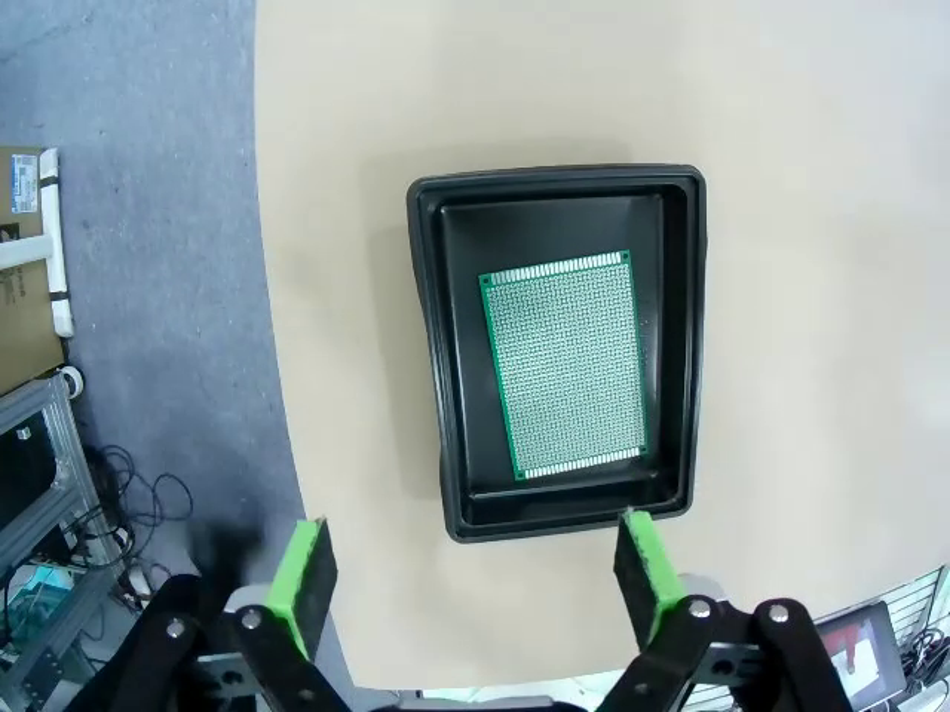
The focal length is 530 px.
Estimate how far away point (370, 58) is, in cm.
23.3
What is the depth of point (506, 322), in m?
0.27
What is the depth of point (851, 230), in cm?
27.0
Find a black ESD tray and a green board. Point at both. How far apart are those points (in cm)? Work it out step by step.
Black ESD tray: at (477, 223), depth ~ 25.8 cm
Green board: at (561, 318), depth ~ 27.5 cm
Gap in the image plane ~ 6.3 cm
Depth gap = 27.5 - 25.8 = 1.7 cm
Straight-line distance = sqrt(gap in the image plane**2 + depth gap**2) = sqrt(6.3**2 + 1.7**2) = 6.5 cm
